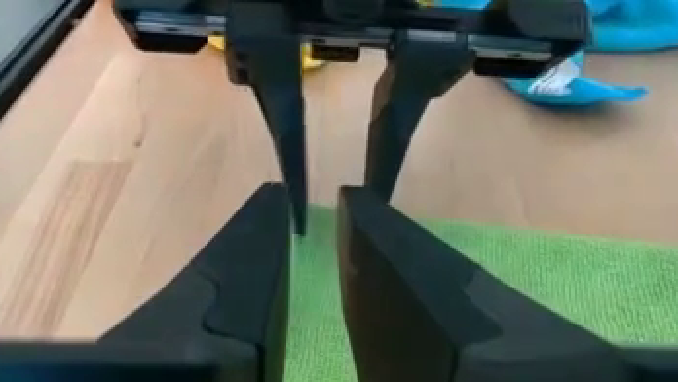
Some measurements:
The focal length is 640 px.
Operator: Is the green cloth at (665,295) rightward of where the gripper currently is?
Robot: Yep.
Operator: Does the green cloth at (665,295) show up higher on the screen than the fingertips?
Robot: Nope.
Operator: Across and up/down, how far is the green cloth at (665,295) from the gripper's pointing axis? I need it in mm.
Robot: 145 mm right / 93 mm down.
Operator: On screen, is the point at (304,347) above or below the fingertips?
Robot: Below.
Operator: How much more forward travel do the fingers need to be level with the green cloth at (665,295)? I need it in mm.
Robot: 105 mm.
